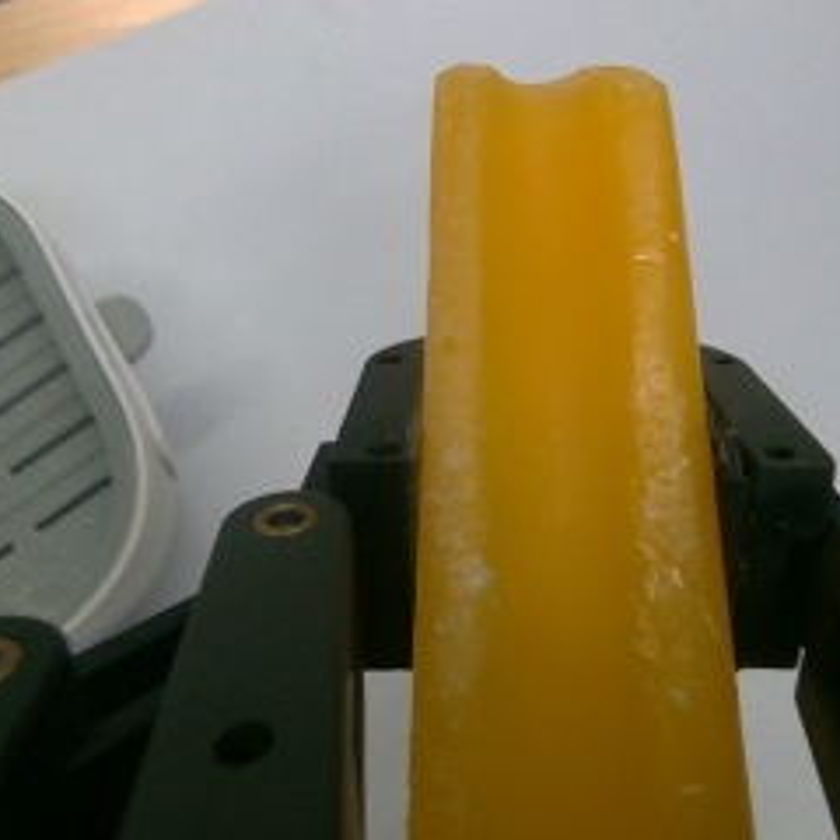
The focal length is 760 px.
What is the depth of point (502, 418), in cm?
8.2
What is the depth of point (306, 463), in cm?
22.3
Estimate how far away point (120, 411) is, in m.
0.170
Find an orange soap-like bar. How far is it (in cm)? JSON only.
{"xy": [575, 691], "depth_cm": 7.2}
